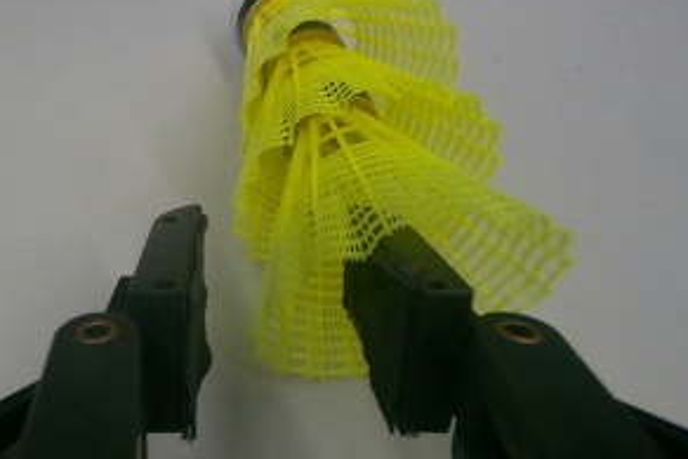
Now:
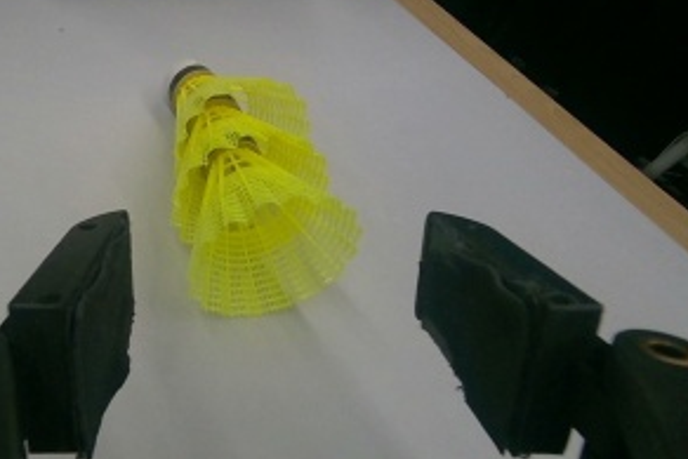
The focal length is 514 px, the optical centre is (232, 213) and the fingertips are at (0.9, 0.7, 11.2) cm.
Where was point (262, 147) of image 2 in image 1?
[382, 106]
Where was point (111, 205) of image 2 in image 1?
[167, 201]
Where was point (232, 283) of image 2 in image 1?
[324, 325]
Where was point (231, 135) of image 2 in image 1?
[332, 88]
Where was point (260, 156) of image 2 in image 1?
[380, 122]
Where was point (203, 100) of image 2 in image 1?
[286, 32]
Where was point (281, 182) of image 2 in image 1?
[417, 167]
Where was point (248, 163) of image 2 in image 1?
[360, 135]
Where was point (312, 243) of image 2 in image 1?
[461, 269]
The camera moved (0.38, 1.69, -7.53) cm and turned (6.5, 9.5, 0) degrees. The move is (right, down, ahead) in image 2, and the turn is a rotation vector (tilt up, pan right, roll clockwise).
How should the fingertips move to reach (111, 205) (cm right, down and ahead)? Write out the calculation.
Match in image 1: (167, 201)
Lens distortion: small
Without the rotation = (167, 201) rotated by (-6.5, -9.5, 0) degrees = (77, 260)
Parallax in y = 260 − 205 = 55 px
Pixels from centre = 260 − 213 = 47 px
Depth = (focal length × move down − pixels from centre × move ahead) ÷ parallax = (514 × 1.69 − 47 × (-7.53)) ÷ 55 = (868.66 − (-353.91)) ÷ 55 = 1222.57 ÷ 55 = 22.2 cm
Right of the camera = (x − centre x) × depth ÷ focal length = (111 − 232) × 22.2 ÷ 514 = -5.2 cm
Down from the camera = (y − centre y) × depth ÷ focal length = (205 − 213) × 22.2 ÷ 514 = -0.3 cm
Offset = (right, down, depth) − fingertips = (-5.2, -0.3, 22.2) − (0.9, 0.7, 11.2) = (-6.1, -1.0, 11.0) cm
Between the fingers? no
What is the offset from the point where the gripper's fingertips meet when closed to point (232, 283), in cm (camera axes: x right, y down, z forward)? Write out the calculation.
Match in image 1: (324, 325)
Lens distortion: small
Without the rotation = (324, 325) rotated by (-6.5, -9.5, 0) degrees = (239, 386)
Parallax in y = 386 − 283 = 103 px
Pixels from centre = 386 − 213 = 173 px
Depth = (focal length × move down − pixels from centre × move ahead) ÷ parallax = (514 × 1.69 − 173 × (-7.53)) ÷ 103 = (868.66 − (-1302.69)) ÷ 103 = 2171.35 ÷ 103 = 21.1 cm
Right of the camera = (x − centre x) × depth ÷ focal length = (232 − 232) × 21.1 ÷ 514 = 0.0 cm
Down from the camera = (y − centre y) × depth ÷ focal length = (283 − 213) × 21.1 ÷ 514 = 2.9 cm
Offset = (right, down, depth) − fingertips = (0.0, 2.9, 21.1) − (0.9, 0.7, 11.2) = (-0.9, 2.2, 9.9) cm
Between the fingers? no
